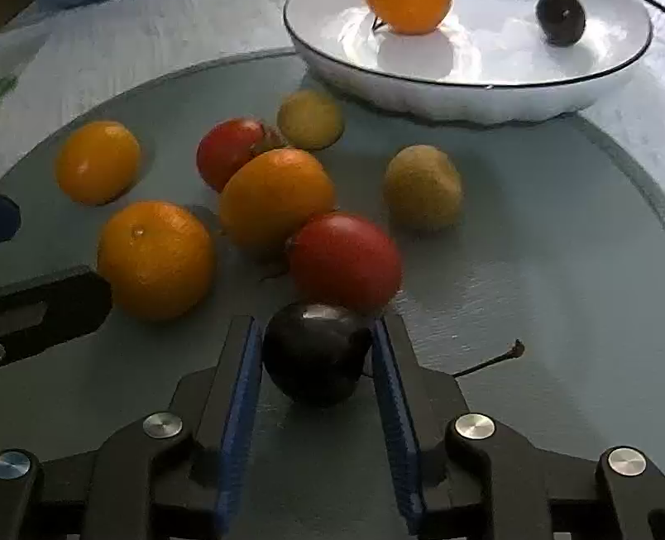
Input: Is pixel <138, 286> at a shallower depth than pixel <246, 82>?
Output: Yes.
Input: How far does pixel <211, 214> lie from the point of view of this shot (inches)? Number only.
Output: 7.3
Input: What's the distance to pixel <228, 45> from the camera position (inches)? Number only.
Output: 10.5
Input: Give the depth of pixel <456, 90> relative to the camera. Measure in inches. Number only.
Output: 6.2
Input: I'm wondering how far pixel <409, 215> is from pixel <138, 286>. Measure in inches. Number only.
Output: 3.3
